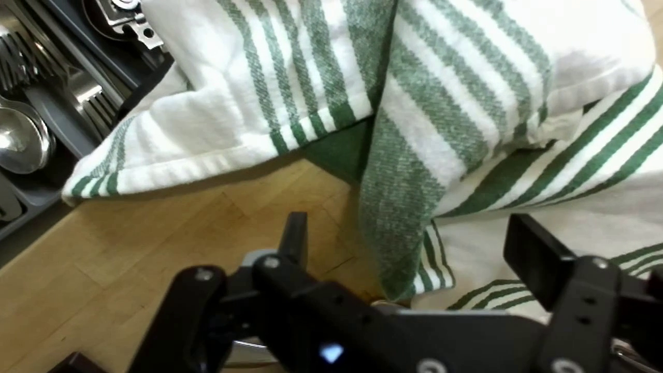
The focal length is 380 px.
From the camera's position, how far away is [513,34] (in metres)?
0.15

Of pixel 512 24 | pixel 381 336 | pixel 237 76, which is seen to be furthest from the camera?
pixel 237 76

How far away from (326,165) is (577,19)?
0.454 ft

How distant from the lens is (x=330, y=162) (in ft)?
0.74

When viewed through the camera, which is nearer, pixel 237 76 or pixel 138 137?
pixel 237 76

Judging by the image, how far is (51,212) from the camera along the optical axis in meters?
0.36

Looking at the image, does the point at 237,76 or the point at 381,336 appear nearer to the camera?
the point at 381,336

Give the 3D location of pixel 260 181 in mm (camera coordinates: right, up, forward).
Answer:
(-45, 4, 230)

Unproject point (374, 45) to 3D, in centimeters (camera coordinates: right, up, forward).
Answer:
(2.2, 7.8, 20.6)

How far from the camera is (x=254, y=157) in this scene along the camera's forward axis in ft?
0.66

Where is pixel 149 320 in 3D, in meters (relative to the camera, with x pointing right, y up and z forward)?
(-0.116, -0.083, 0.240)

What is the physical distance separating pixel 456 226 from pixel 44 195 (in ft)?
1.17

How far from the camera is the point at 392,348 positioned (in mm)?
74

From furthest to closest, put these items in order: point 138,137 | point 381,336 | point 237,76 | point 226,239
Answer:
point 226,239 → point 138,137 → point 237,76 → point 381,336

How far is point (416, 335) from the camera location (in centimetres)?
7.9

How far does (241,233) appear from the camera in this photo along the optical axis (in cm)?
23.7

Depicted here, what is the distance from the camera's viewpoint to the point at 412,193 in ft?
0.50

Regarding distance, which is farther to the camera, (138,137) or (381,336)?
(138,137)

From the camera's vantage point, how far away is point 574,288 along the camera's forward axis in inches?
3.78

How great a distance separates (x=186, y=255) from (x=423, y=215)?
0.15 m

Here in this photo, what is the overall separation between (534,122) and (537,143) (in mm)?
24

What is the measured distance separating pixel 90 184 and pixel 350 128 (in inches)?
5.84

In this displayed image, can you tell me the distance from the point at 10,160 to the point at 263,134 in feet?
0.89
